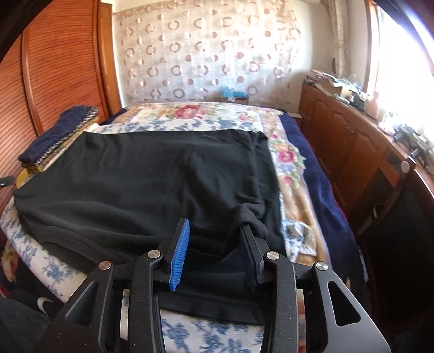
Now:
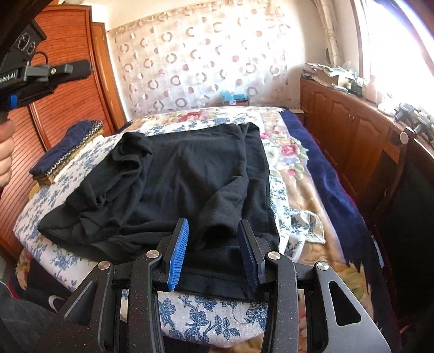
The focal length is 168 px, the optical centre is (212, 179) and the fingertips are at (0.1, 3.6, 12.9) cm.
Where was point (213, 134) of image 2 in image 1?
[220, 139]
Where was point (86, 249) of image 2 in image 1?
[80, 261]
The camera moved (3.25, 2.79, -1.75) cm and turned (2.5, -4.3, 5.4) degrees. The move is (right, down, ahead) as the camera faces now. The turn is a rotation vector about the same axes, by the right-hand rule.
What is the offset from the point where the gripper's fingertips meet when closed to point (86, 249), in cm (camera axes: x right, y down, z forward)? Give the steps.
Match in image 1: (80, 261)
Lens distortion: too large to triangulate
Depth by eye ≈ 15.8 cm
Right of the camera ≈ -16.4 cm
Down from the camera ≈ 9.0 cm
Offset = (right, down, depth) - fingertips = (-16.4, 9.0, 15.8) - (0.1, 3.6, 12.9) = (-16.5, 5.4, 2.9) cm
Between the fingers? no
